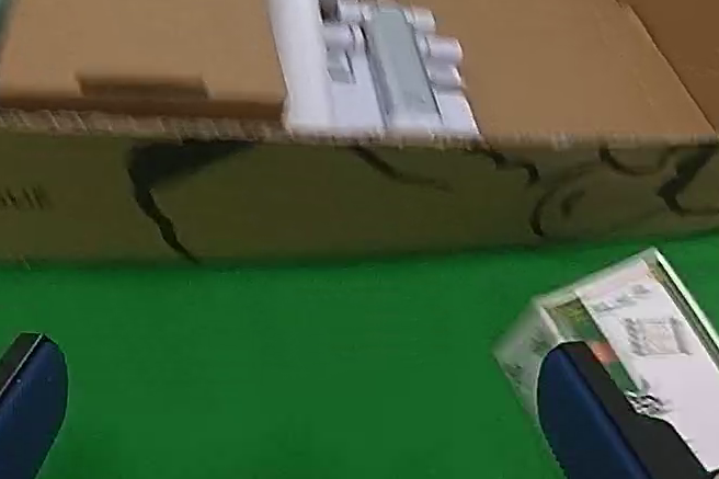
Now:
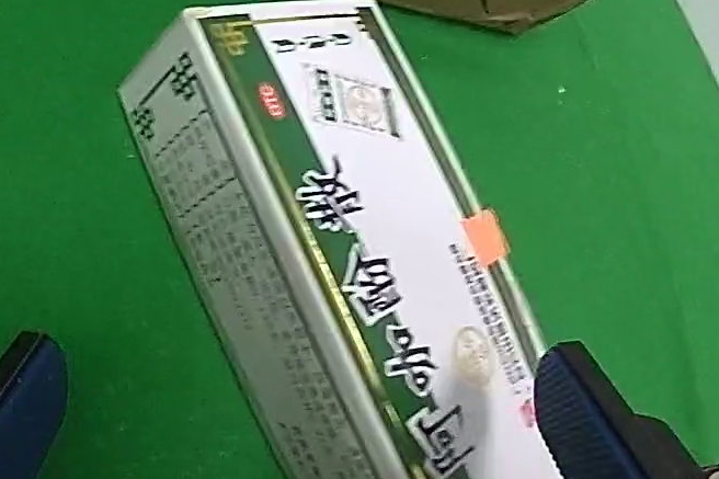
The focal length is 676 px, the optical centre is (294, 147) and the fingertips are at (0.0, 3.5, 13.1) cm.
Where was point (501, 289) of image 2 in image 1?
out of view
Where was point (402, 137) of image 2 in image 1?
[690, 352]
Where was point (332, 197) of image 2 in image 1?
[648, 408]
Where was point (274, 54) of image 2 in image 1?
[597, 317]
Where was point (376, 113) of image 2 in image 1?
[669, 340]
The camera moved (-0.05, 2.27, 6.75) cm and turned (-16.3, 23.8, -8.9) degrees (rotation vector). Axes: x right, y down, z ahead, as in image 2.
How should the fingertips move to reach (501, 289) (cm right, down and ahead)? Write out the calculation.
Same point in image 1: out of view, so can't triangulate
Estimated depth ≈ 14.4 cm
Right of the camera ≈ 4.6 cm
Down from the camera ≈ 3.2 cm
From the fingertips = (right, down, depth) - fingertips = (4.6, 3.2, 14.4) - (0.0, 3.5, 13.1) = (4.6, -0.3, 1.3) cm
If I closed now, would that point be between the fingertips? maybe
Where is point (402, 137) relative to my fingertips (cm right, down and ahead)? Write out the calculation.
Same point in image 1: (690, 352)
Lens distortion: too large to triangulate
Estimated depth ≈ 14.5 cm
Right of the camera = (x - centre x) · depth / focal length = (402 - 294) · 14.5 / 676 = 2.3 cm
Down from the camera = (y - centre y) · depth / focal length = (137 - 147) · 14.5 / 676 = -0.2 cm
From the fingertips = (right, down, depth) - fingertips = (2.3, -0.2, 14.5) - (0.0, 3.5, 13.1) = (2.3, -3.7, 1.4) cm
If I closed now, would that point be between the fingertips? no
